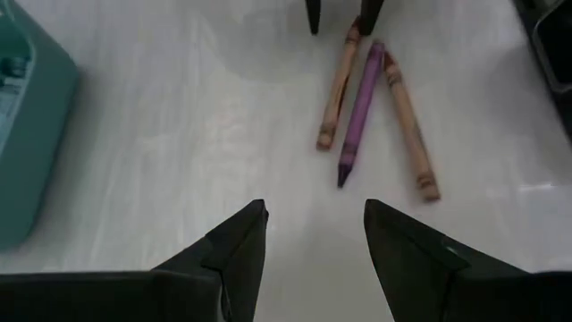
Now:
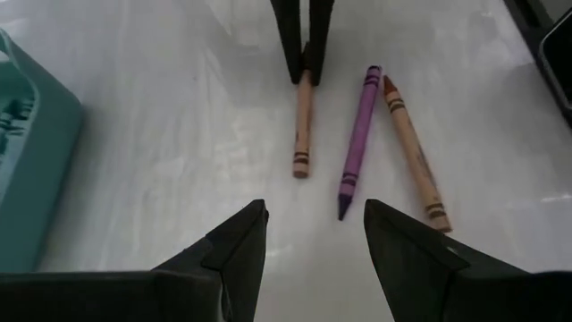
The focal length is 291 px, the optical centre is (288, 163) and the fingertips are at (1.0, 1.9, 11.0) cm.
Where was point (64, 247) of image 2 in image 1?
[63, 207]
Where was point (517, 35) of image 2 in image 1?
[513, 15]
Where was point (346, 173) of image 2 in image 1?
[347, 144]
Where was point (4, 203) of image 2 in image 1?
[2, 161]
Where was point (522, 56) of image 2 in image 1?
[517, 38]
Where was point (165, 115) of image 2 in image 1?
[163, 81]
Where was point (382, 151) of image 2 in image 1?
[379, 123]
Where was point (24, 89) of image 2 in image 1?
[17, 47]
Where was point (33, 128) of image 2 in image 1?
[31, 86]
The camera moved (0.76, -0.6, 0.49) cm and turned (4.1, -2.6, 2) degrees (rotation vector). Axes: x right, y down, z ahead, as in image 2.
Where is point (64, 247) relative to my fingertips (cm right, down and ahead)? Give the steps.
In image 1: (63, 207)
Lens distortion: small
With the camera's turn undone = (63, 207) rotated by (-4.1, 2.6, -2) degrees = (82, 234)
Parallax in x = 82 - 64 = 18 px
Pixels from centre = 82 - 288 = -206 px
Depth = (focal length * move right - pixels from centre * move ahead) / parallax = (291 * 0.76 - (-206) * 0.49) / 18 = (221.16 - (-100.94)) / 18 = 322.1 / 18 = 17.9 cm
Right of the camera ~ -14.0 cm
Down from the camera ~ 5.2 cm
Offset = (right, down, depth) - fingertips = (-14.0, 5.2, 17.9) - (1.0, 1.9, 11.0) = (-15.0, 3.3, 6.9) cm
Between the fingers? no
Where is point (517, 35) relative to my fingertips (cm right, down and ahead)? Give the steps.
In image 1: (513, 15)
Lens distortion: small
With the camera's turn undone = (513, 15) rotated by (-4.1, 2.6, -2) degrees = (521, 28)
Parallax in y = 28 - 35 = -7 px, too small to triangulate
Depth by eye ~ 17.8 cm
Right of the camera ~ 14.2 cm
Down from the camera ~ -8.0 cm
Offset = (right, down, depth) - fingertips = (14.2, -8.0, 17.8) - (1.0, 1.9, 11.0) = (13.2, -9.9, 6.8) cm
Between the fingers? no
